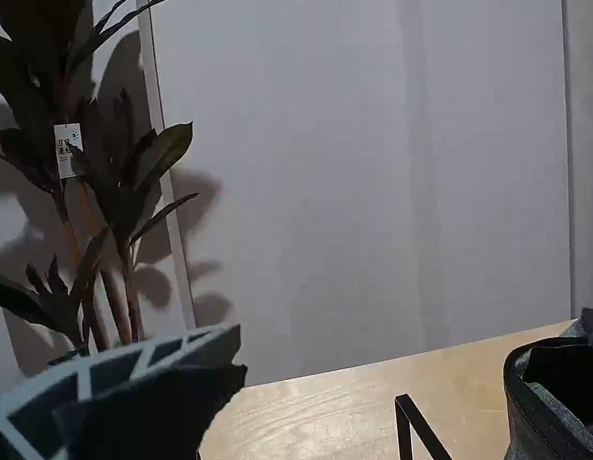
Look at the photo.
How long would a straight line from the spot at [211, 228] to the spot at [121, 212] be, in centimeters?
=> 39 centimeters
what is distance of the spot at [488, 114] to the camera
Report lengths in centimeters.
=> 154 centimeters
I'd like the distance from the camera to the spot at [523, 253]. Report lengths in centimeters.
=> 166 centimeters
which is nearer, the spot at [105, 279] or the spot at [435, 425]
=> The spot at [435, 425]
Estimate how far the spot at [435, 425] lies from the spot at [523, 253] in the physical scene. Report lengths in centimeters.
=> 137 centimeters
